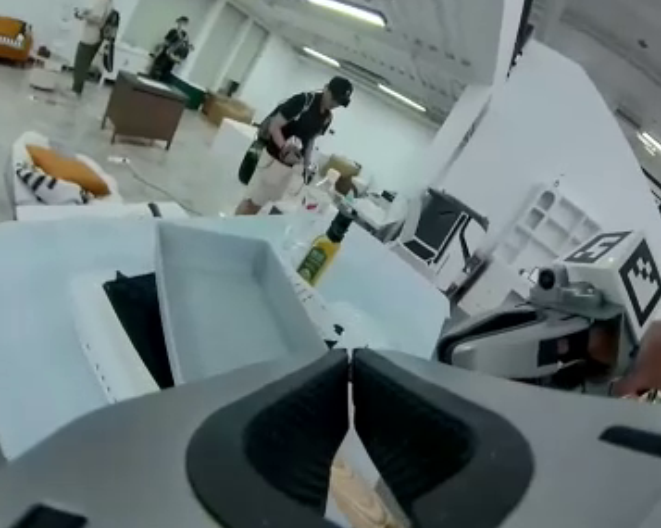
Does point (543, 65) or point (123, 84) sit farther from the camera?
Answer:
Point (543, 65).
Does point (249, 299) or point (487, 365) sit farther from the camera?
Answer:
Point (249, 299).
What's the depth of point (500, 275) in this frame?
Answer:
10.0 ft.
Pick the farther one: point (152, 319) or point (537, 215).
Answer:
Point (537, 215).
